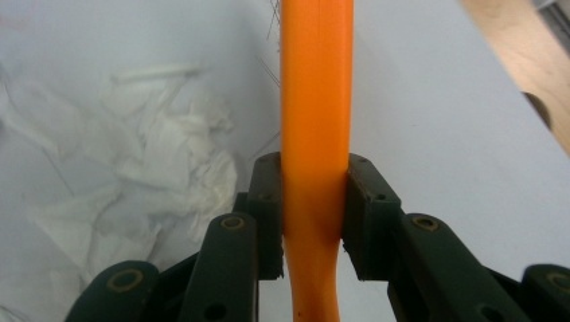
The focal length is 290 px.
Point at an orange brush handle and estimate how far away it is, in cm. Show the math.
Pixel: (315, 19)
Opposite edges: (282, 160), (347, 160)
Apparent span = 347 - 282 = 65 px
Actual span ≈ 2.0 cm
Distance = focal length · actual span / apparent span = 290 · 2.0 / 65 = 8.9 cm
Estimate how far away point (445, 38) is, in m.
0.22
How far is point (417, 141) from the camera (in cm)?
20.0
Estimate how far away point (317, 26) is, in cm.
8.3
